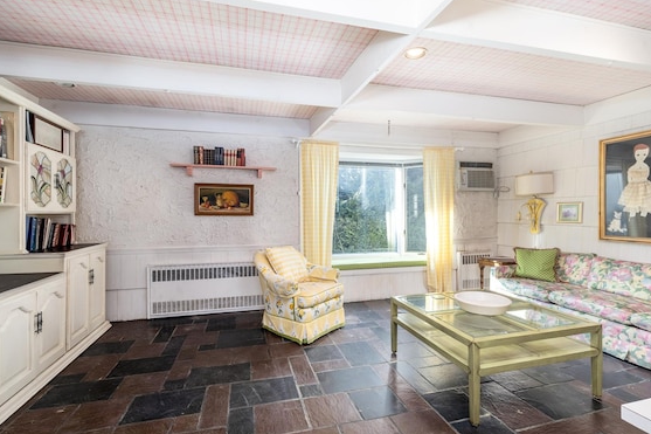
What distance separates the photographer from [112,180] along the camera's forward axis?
3496 mm

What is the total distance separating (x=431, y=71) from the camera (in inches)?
105

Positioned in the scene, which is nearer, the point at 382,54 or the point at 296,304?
the point at 382,54

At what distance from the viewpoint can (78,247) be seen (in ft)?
9.50

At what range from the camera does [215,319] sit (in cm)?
354

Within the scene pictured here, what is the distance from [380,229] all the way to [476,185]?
5.00 feet

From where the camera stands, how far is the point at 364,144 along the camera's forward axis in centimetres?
428

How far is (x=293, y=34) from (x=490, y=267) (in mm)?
3811

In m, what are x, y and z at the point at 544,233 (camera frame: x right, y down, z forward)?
(2.79, 0.21, 4.09)

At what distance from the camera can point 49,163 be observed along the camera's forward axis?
9.08ft

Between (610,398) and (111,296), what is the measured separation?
14.6 ft

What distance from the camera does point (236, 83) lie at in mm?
2620

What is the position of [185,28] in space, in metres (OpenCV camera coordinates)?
(-0.90, -1.20, 2.05)

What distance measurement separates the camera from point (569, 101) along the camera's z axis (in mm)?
3475

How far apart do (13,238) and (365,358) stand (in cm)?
288

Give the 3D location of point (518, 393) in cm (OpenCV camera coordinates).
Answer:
(129, 119, 213)

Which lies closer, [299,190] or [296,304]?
[296,304]

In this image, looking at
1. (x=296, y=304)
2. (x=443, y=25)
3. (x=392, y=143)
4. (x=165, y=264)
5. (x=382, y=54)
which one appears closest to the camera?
(x=443, y=25)

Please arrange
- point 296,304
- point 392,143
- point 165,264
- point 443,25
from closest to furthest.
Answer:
point 443,25 < point 296,304 < point 165,264 < point 392,143

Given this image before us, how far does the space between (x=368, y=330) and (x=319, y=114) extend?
241cm

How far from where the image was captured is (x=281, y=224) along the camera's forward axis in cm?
400

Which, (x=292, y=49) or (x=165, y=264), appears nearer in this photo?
(x=292, y=49)

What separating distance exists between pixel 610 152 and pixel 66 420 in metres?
5.09
